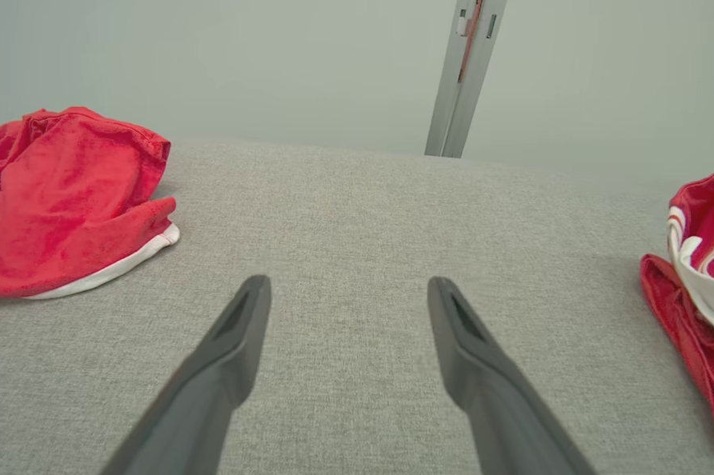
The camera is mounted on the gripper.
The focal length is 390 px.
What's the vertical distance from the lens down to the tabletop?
18 cm.

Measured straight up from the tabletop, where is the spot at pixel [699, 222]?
5 cm.

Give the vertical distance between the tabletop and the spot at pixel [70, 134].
5 cm.

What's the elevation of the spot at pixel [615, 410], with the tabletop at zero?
0 cm.

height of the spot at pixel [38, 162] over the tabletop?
3 cm.

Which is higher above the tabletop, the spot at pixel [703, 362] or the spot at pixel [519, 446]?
The spot at pixel [519, 446].

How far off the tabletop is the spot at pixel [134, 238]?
2 cm.

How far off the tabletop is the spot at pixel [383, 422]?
0 cm.

